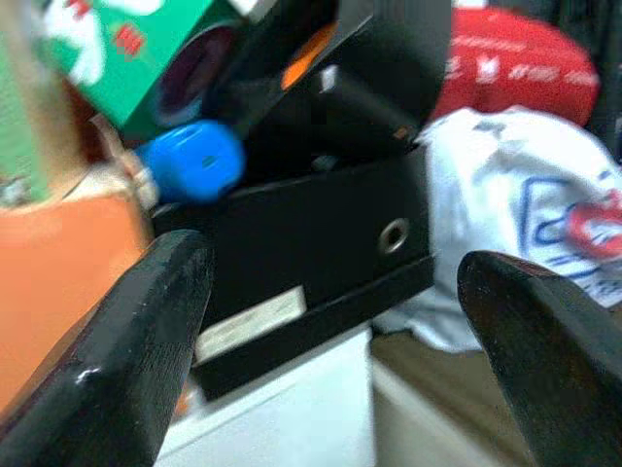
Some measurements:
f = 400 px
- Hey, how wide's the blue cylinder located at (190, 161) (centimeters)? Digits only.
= 4.7
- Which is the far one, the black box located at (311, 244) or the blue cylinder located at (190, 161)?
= black box
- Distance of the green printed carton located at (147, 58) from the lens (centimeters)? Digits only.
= 26.9
